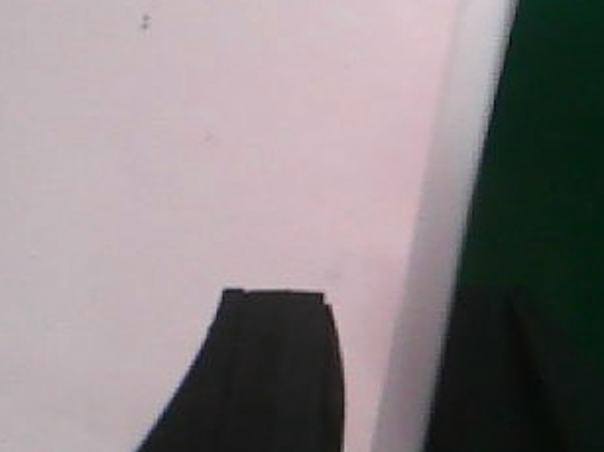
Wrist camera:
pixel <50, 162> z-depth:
0.21 meters
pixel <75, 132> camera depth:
0.21 meters
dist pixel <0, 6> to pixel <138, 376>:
0.08 meters
